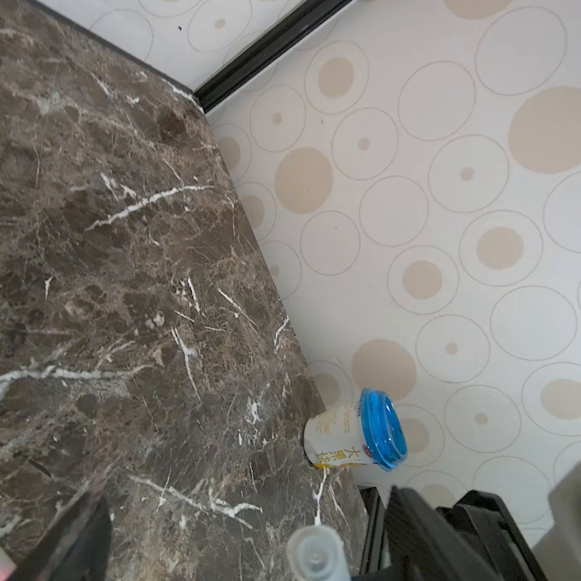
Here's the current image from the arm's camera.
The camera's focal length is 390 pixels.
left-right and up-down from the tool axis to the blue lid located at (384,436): 0.17 meters right / 0.27 meters down
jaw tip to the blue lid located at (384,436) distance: 0.42 meters
